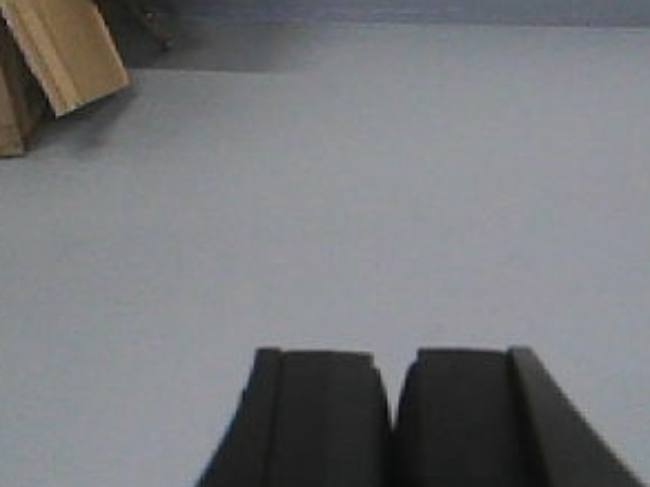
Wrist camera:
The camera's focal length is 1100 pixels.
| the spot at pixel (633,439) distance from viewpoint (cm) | 133.5 |
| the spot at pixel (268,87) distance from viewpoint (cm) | 207.0 |
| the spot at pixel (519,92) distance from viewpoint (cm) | 204.1 |
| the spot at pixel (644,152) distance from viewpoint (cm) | 186.2 |
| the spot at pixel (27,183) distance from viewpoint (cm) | 181.9 |
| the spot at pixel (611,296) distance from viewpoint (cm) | 155.5 |
